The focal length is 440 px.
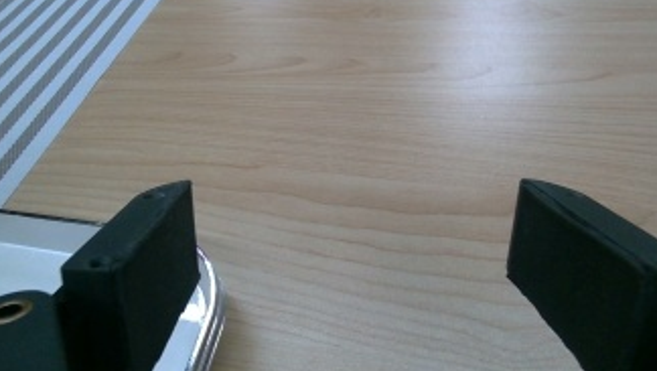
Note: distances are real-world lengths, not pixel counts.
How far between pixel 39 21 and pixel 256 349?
1.146ft

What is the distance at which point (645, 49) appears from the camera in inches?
10.44

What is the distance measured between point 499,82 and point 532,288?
0.645 ft

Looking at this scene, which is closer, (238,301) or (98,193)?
(238,301)

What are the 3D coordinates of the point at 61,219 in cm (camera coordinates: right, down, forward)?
(-11.6, 1.5, 18.8)

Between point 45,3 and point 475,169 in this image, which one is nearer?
point 475,169

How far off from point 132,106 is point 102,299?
0.792ft

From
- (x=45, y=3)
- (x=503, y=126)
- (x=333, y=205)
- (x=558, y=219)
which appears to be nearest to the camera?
(x=558, y=219)

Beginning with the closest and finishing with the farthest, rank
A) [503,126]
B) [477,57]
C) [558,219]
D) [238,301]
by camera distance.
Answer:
[558,219] → [238,301] → [503,126] → [477,57]

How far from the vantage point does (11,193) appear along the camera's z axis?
0.792 feet

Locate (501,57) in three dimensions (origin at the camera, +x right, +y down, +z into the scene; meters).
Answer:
(0.107, -0.079, 0.273)

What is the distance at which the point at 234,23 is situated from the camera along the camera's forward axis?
32.8cm

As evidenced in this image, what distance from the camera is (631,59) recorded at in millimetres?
261

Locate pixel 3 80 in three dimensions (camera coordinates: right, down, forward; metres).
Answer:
(-0.237, -0.077, 0.312)

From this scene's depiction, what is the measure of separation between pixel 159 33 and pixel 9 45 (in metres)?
0.126

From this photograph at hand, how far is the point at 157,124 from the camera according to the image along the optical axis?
0.869 ft

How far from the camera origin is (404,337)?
174 millimetres

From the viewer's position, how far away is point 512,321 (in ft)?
0.570

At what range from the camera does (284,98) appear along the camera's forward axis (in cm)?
26.9

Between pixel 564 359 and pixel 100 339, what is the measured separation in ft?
0.527

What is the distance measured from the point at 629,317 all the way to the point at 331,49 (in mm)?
258

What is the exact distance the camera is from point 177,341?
0.584 ft

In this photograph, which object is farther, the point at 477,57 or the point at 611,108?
the point at 477,57
